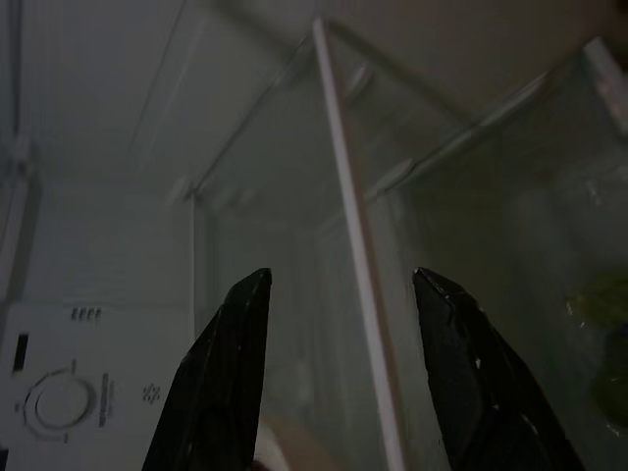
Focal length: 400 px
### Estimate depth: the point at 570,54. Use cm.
Roughly 28.9 cm.

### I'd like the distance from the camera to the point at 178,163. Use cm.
Roughly 35.2 cm.

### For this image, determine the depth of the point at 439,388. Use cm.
Roughly 8.6 cm.

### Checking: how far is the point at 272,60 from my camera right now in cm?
Roughly 25.4 cm.

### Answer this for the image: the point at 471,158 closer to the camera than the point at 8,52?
Nope.

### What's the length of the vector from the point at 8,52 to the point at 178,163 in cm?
Roughly 14.0 cm.

